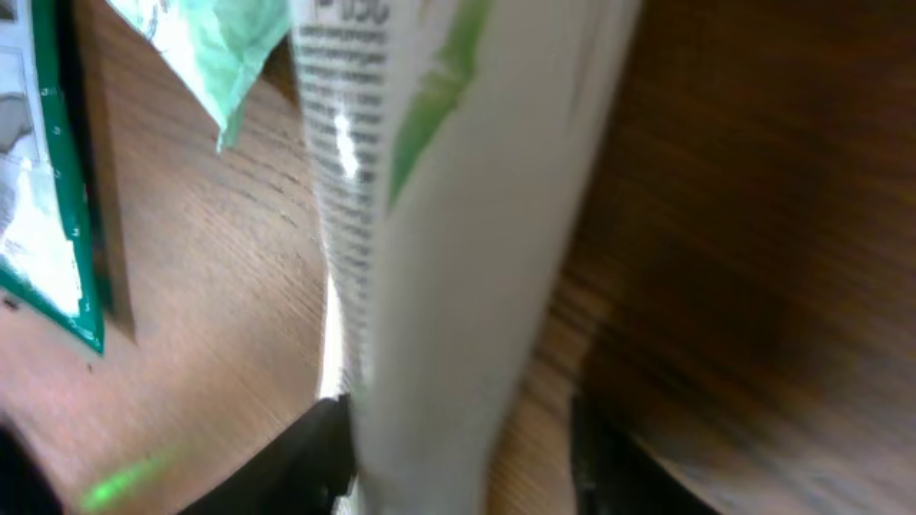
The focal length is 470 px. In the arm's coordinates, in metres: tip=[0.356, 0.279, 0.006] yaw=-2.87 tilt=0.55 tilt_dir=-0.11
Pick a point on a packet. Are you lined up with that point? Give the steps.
Packet: at (46, 241)
Where the gripper would land: (465, 414)
Gap right in the picture ~ -0.192 m
Gap up in the picture ~ 0.019 m
Picture right, in the arm's axes = (cos(yaw), sin(yaw)) = (cos(-2.87), sin(-2.87)) = (-0.963, -0.268)
Picture up, in the arm's axes = (-sin(yaw), cos(yaw)) = (0.268, -0.963)
Move = gap right * picture right + gap up * picture up = -0.192 * (-0.963, -0.268) + 0.019 * (0.268, -0.963) = (0.190, 0.033) m
Goal = tip + move = (0.356, 0.279) + (0.190, 0.033) = (0.546, 0.312) m
Length of the move = sqrt(0.190**2 + 0.033**2) = 0.193 m
Lined up (within 0.02 m)? 0.193 >= 0.02, so no
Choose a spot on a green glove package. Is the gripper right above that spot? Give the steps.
Green glove package: at (215, 36)
Where the gripper would land: (465, 414)
Gap right in the picture ~ -0.056 m
Gap up in the picture ~ 0.079 m
Picture right, in the arm's axes = (cos(yaw), sin(yaw)) = (cos(-2.87), sin(-2.87)) = (-0.963, -0.268)
Picture up, in the arm's axes = (-sin(yaw), cos(yaw)) = (0.268, -0.963)
Move = gap right * picture right + gap up * picture up = -0.056 * (-0.963, -0.268) + 0.079 * (0.268, -0.963) = (0.075, -0.061) m
Goal = tip + move = (0.356, 0.279) + (0.075, -0.061) = (0.431, 0.218) m
Length of the move = sqrt(0.075**2 + (-0.061)**2) = 0.097 m
Lined up (within 0.02 m)? 0.097 >= 0.02, so no
